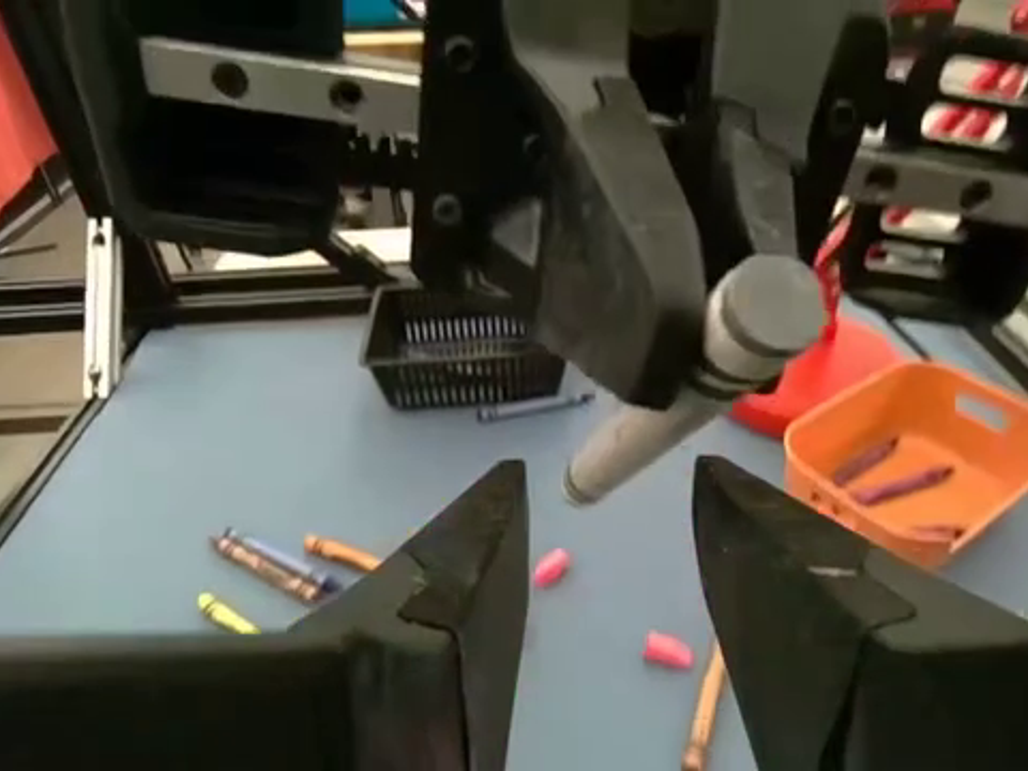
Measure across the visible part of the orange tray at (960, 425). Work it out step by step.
Real size: about 12.8 cm
Opposite edges: (829, 401), (1009, 505)
Apparent size = sqrt((1009 - 829)^2 + (505 - 401)^2) = 208 px
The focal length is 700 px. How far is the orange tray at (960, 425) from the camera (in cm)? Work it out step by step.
Distance = focal length * real size / apparent size = 700 * 12.8 / 208 = 43.1 cm
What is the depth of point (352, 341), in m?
0.616
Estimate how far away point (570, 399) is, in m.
0.528
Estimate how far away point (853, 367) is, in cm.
51.7
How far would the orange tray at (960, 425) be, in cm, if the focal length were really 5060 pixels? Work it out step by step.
Distance = focal length * real size / apparent size = 5060 * 12.8 / 208 = 311.4 cm
